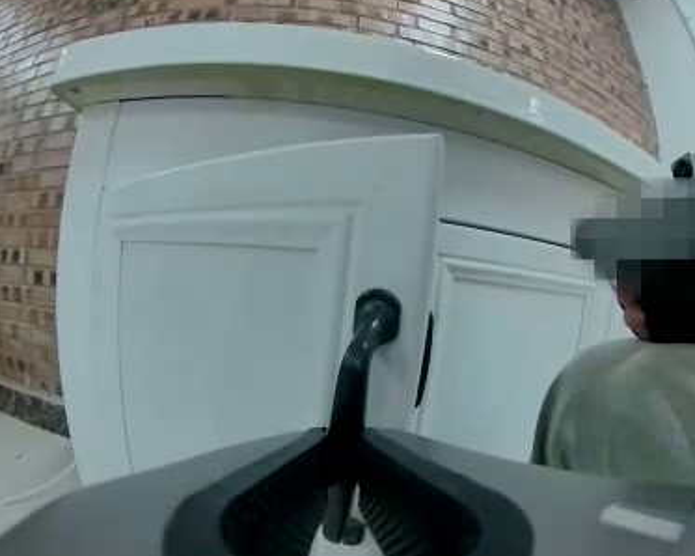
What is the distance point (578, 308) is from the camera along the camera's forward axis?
0.282 meters

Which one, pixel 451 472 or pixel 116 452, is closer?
pixel 451 472

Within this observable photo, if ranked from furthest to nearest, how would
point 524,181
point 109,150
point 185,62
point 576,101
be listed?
point 576,101, point 524,181, point 109,150, point 185,62

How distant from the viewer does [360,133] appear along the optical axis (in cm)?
24.8

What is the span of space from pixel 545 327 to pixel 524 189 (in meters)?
0.154

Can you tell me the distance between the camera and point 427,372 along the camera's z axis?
0.255 meters

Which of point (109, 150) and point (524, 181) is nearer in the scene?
point (109, 150)

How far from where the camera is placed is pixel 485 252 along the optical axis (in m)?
0.265

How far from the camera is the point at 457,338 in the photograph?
0.263 m

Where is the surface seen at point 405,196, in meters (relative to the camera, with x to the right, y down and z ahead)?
(0.025, -0.036, 0.121)

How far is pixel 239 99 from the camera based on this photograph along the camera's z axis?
0.232 meters

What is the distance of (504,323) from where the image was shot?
0.884 ft

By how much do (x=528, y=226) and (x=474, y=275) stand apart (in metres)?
0.087

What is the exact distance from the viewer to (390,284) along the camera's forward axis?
12.0 cm

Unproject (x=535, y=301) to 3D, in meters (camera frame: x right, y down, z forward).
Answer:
(0.206, 0.023, 0.274)

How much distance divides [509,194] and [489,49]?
91.7 cm

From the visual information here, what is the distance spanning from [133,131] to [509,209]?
38.5 cm

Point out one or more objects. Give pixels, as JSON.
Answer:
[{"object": "door handle", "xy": [353, 402]}]
